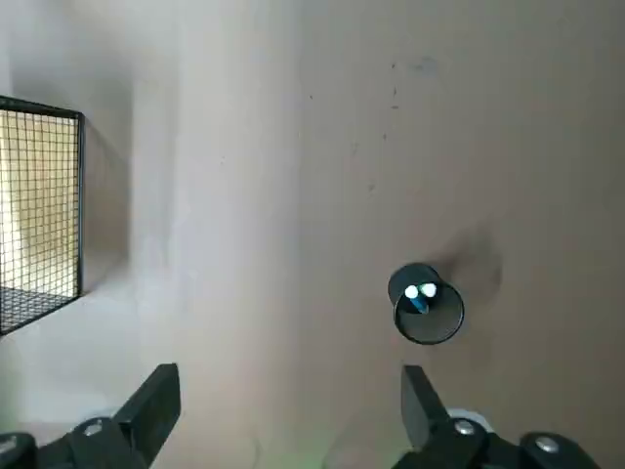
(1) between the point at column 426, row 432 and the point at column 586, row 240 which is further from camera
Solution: the point at column 586, row 240
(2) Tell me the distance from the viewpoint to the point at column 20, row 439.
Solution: 0.093 m
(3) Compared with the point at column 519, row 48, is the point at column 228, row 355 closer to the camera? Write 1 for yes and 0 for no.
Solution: 0
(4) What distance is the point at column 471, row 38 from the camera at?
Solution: 0.506 m
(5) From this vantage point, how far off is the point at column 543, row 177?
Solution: 0.535 m
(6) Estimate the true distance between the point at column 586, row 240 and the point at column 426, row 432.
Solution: 0.578 m
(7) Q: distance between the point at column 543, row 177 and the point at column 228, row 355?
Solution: 0.556 m
